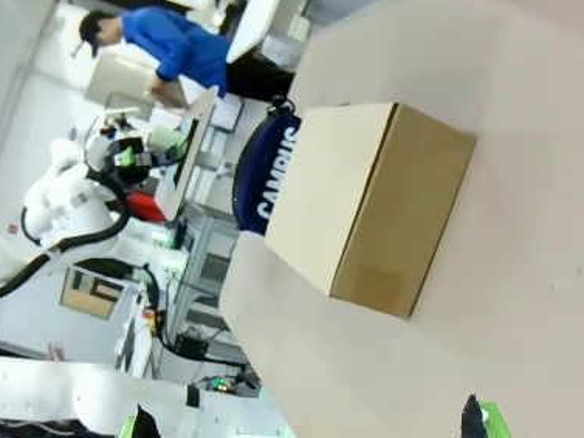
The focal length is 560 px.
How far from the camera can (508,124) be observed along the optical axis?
1.525ft

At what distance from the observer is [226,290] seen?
1170 millimetres

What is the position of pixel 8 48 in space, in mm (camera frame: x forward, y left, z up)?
(4606, 2612, 1604)

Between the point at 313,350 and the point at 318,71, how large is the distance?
0.561m

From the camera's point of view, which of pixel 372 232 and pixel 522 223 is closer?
pixel 522 223

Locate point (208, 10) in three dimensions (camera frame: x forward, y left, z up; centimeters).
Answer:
(452.1, 70.7, 177.3)

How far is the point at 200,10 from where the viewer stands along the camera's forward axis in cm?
451.9

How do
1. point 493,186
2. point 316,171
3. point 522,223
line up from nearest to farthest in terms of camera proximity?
point 522,223, point 493,186, point 316,171

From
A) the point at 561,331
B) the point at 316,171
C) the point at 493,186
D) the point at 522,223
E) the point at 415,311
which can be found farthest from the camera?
the point at 316,171

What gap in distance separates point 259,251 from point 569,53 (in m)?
0.712

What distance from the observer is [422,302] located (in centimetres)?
50.8

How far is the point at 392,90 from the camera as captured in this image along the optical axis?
71.1 cm

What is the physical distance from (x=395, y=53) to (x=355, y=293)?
386 millimetres

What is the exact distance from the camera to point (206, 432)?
3.152 ft

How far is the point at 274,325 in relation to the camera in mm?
838

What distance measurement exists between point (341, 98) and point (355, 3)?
9.920 ft

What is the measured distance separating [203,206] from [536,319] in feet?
8.187

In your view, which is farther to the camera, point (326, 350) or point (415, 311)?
point (326, 350)

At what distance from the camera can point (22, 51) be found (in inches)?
199.61

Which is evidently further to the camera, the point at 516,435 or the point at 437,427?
the point at 437,427

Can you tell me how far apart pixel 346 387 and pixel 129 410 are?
449mm

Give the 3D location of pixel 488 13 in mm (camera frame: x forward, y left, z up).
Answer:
(546, -206, 220)

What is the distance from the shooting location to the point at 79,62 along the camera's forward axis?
18.740ft
